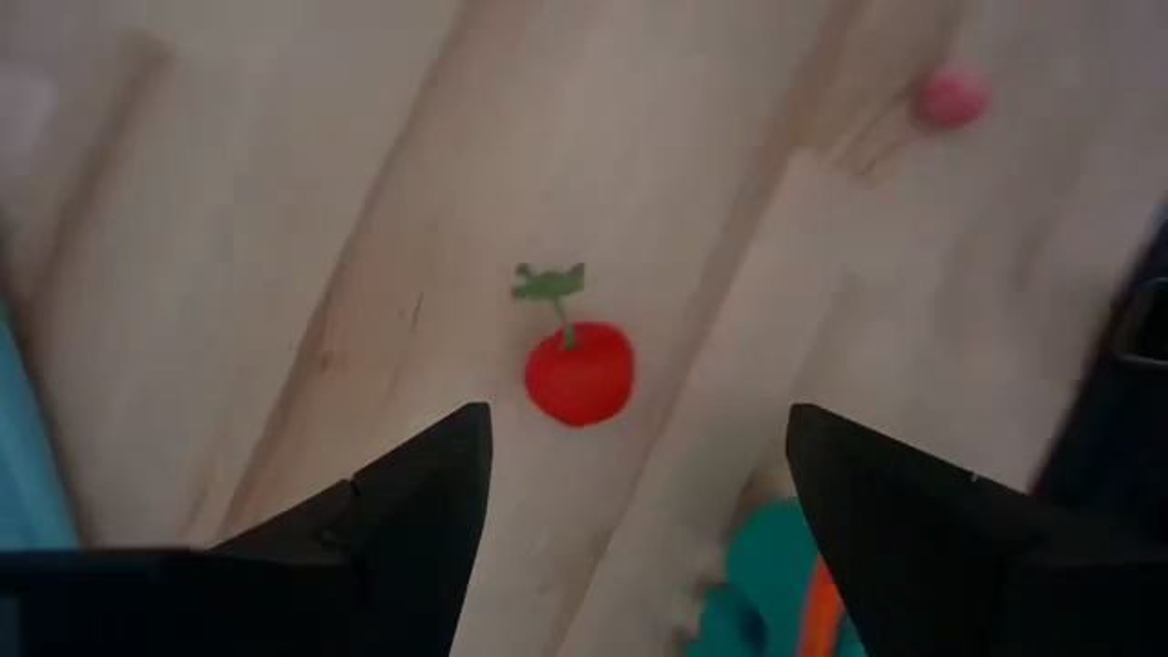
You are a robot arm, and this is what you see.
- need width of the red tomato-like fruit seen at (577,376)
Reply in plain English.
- 0.037 metres or so.
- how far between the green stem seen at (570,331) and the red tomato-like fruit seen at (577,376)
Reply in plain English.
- Roughly 0.017 metres.
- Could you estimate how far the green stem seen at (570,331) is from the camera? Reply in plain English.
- Around 0.206 metres.
